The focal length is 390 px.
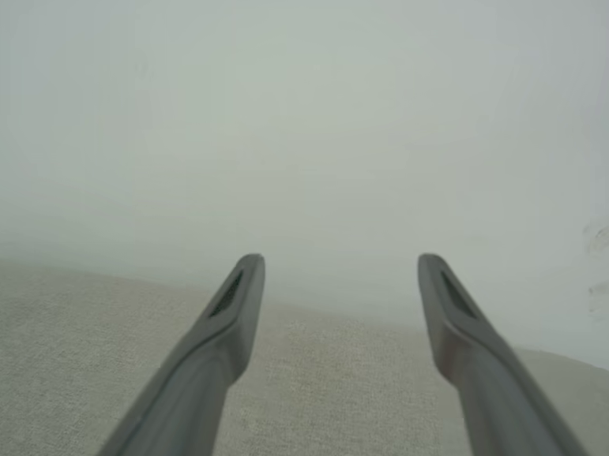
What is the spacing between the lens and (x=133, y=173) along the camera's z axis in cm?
67.3

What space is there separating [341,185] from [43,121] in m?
0.516

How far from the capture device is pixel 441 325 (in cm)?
8.4

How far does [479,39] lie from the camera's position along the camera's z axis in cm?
50.0

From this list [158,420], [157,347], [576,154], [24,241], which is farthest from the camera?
[24,241]

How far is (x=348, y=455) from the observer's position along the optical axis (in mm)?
284

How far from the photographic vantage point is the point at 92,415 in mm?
304

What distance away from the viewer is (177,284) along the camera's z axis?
28.43 inches

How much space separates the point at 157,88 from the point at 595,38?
0.616 meters

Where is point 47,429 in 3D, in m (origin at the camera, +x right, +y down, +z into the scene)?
(-0.191, 0.150, 0.289)

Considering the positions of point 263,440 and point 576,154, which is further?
point 576,154

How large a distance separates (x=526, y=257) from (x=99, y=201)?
720 millimetres

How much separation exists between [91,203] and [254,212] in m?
0.304

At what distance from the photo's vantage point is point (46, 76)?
0.652 meters

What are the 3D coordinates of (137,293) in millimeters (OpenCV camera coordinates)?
(-209, 82, 498)

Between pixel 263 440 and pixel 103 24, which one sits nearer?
pixel 263 440

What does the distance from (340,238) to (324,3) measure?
1.101ft

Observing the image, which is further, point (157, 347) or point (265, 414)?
point (157, 347)

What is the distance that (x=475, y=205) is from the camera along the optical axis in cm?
56.4

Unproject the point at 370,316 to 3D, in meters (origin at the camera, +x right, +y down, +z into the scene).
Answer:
(0.113, 0.153, 0.654)

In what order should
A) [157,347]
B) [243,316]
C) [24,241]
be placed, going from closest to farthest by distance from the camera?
[243,316] < [157,347] < [24,241]

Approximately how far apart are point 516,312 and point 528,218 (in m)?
0.160

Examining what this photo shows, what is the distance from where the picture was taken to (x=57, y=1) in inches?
24.02
